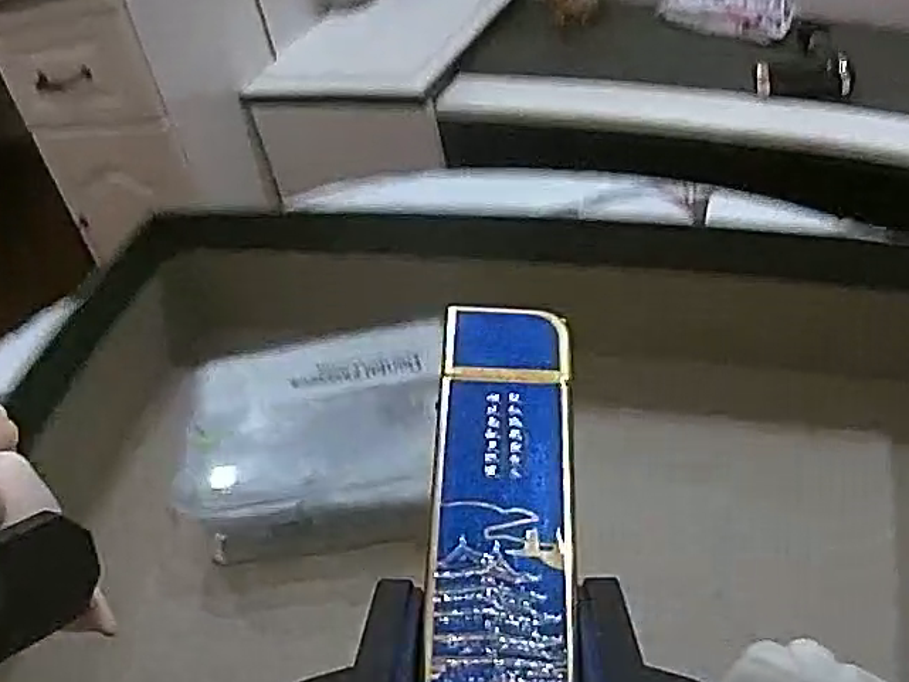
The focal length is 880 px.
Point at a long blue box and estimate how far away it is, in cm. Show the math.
Location: (504, 555)
Edge pixels: (429, 564), (575, 573)
Apparent size = √((575 − 429)² + (573 − 564)²) = 146 px
Real size ≈ 1.9 cm
Distance from the camera = focal length × real size ÷ apparent size = 880 × 1.9 ÷ 146 = 11.5 cm
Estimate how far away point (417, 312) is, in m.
0.292
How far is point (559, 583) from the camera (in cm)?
11.1
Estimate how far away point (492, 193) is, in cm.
37.0
